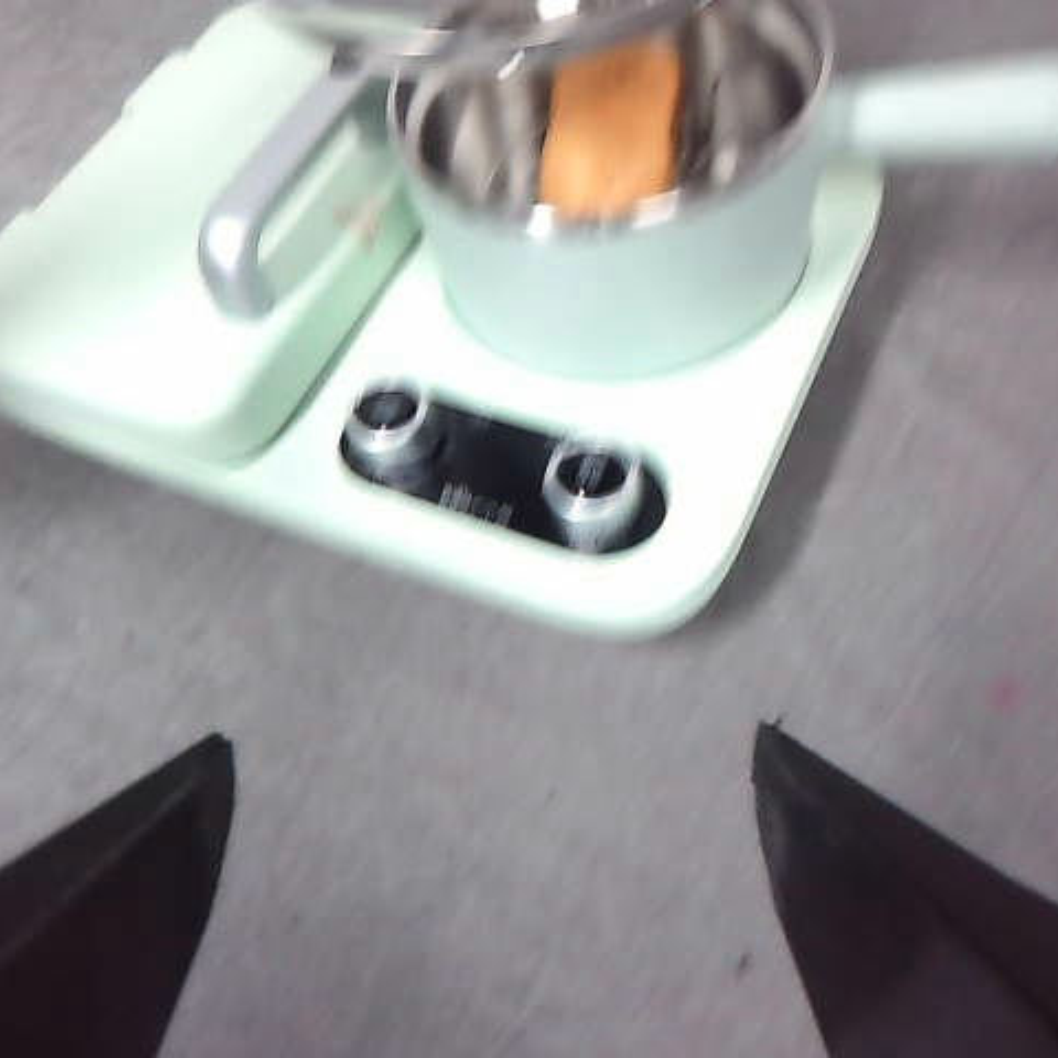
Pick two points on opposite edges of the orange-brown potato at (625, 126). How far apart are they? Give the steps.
Physical size ≈ 4.5 cm
Edges: (550, 121), (677, 131)
Apparent size = sqrt((677 - 550)^2 + (131 - 121)^2) = 127 px
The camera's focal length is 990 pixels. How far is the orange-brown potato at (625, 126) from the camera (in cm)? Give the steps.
Depth = focal length * physical size / apparent size = 990 * 4.5 / 127 = 35.1 cm
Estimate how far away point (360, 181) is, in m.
0.423
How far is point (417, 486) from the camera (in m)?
0.376
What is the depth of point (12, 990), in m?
0.076
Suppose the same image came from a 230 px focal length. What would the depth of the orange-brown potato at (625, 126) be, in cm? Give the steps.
Depth = focal length * physical size / apparent size = 230 * 4.5 / 127 = 8.1 cm
